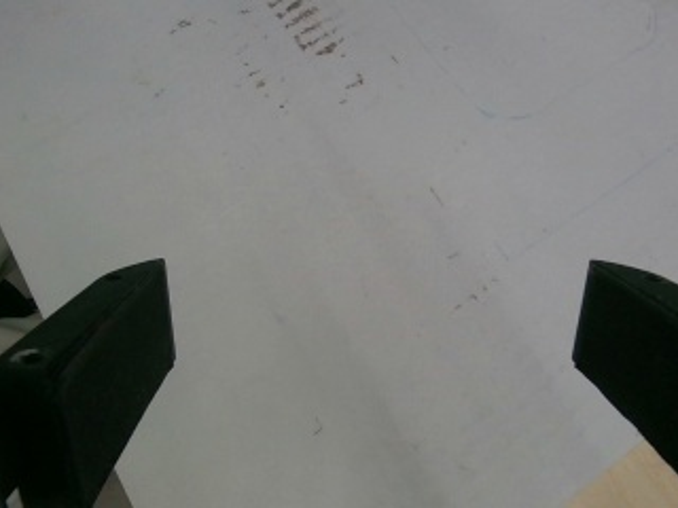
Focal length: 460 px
Note to self: check how much farther the point at (373, 117) is from the camera than the point at (522, 390). -> 0.047 meters
quick q: the point at (573, 327) farther from cam than the point at (636, 369)? Write 1 for yes and 0 for no. -> 1
What's the depth to the point at (475, 197)? -> 0.296 meters
What distance separates the point at (551, 200) from the point at (475, 197)? -> 0.050 meters
What's the camera depth reading for the point at (551, 200)? -> 0.300 meters
Find the depth of the point at (181, 185). -> 0.286 meters
I'm wondering how far the point at (181, 185) is from the point at (573, 327). -> 0.253 meters
